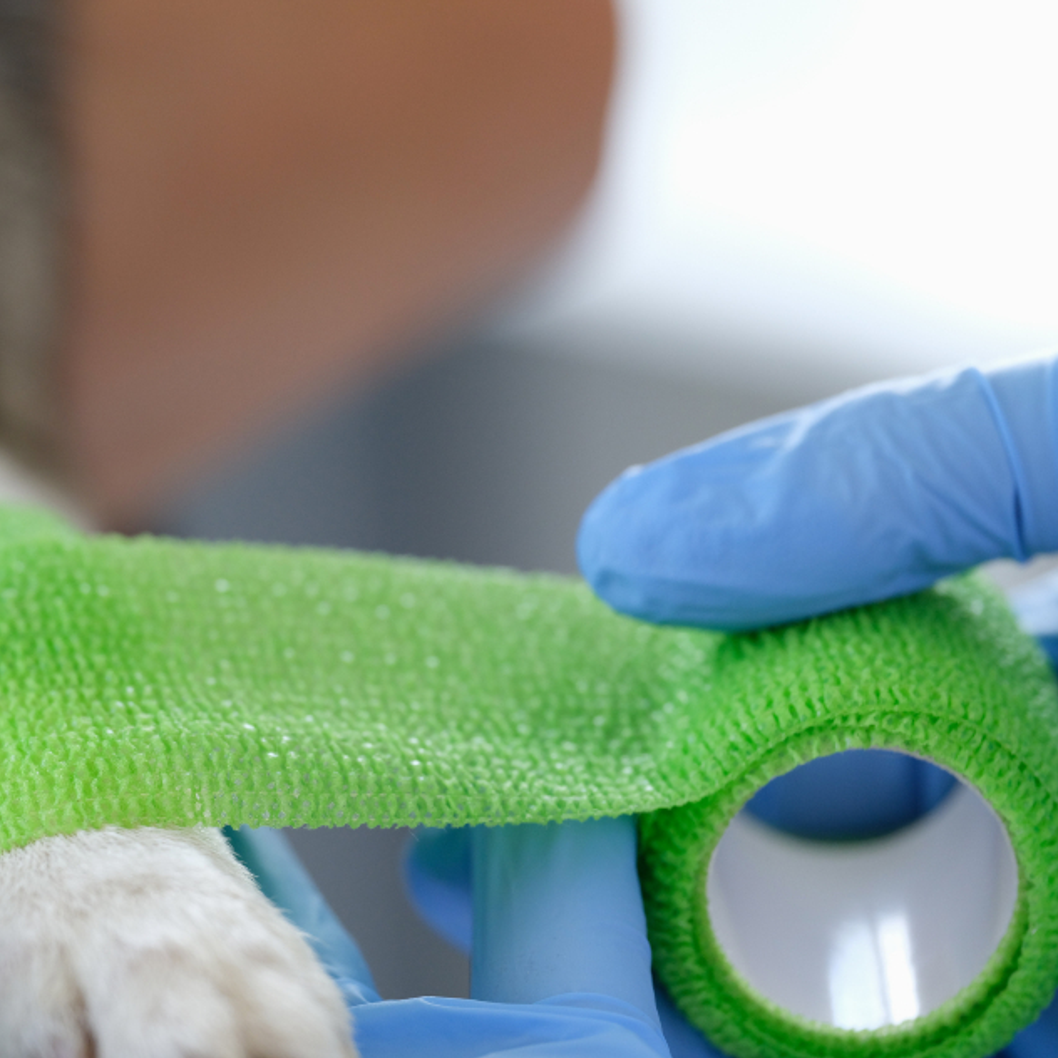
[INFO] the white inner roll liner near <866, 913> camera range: 8.8 inches
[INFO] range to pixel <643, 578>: 8.5 inches
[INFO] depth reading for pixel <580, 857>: 8.2 inches
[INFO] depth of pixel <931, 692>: 7.8 inches
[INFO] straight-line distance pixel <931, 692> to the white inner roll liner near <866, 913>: 1.3 inches
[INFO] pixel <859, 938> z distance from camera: 8.7 inches
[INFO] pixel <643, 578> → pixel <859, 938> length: 1.7 inches
